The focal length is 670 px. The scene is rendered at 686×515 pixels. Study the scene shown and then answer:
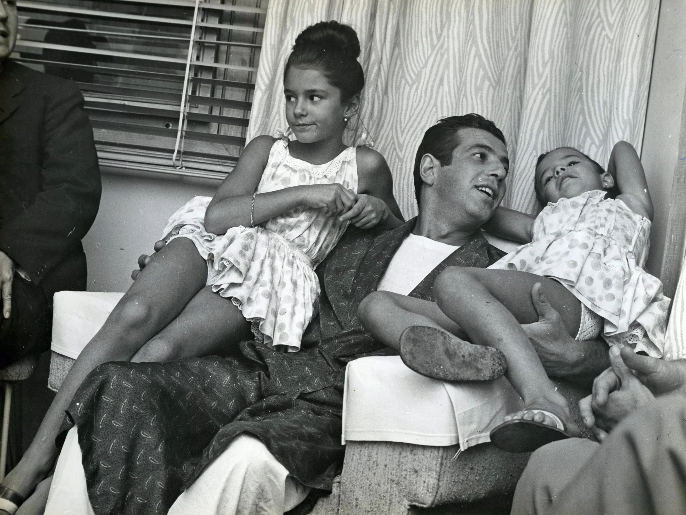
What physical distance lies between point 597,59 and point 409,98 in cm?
58

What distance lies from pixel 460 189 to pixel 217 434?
95cm

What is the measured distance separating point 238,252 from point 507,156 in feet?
2.61

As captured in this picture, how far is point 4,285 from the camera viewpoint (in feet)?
5.65

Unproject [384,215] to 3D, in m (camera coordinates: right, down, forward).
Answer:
(0.12, -0.12, 1.86)

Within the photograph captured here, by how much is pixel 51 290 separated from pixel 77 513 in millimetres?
796

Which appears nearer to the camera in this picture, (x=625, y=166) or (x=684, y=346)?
(x=684, y=346)

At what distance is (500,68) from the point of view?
2115mm

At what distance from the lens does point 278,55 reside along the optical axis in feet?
6.98

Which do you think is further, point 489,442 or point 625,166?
point 625,166

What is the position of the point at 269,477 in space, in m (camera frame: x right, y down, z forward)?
(-0.13, 0.39, 1.18)

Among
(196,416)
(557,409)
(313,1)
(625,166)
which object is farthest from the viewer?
(313,1)

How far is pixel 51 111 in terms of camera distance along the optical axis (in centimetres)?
198

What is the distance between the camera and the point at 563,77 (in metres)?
2.04

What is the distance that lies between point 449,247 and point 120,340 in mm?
878

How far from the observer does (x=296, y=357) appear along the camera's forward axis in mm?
1580

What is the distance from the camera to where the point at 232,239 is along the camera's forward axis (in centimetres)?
175

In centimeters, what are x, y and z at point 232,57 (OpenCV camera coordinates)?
(-39, -71, 238)

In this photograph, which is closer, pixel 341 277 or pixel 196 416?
pixel 196 416

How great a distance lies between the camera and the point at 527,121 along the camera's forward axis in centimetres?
205

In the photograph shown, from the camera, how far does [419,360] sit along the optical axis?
1106 mm

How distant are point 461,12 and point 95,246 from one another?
147cm

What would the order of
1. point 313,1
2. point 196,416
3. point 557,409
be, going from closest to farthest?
1. point 557,409
2. point 196,416
3. point 313,1
